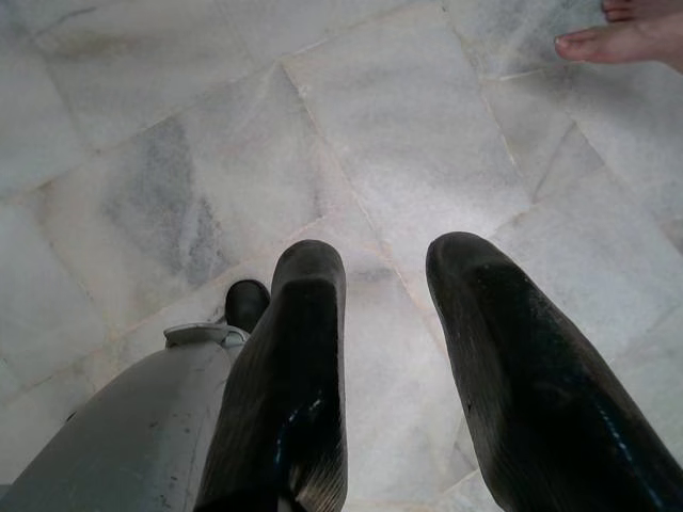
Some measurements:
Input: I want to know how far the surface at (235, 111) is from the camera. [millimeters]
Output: ~619 millimeters.
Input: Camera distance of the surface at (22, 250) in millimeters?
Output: ~593 millimeters.
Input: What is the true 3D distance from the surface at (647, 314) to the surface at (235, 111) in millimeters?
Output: ~700 millimeters.
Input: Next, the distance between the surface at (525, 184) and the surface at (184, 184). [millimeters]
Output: ~507 millimeters.
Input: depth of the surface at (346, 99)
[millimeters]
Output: ~634 millimeters.
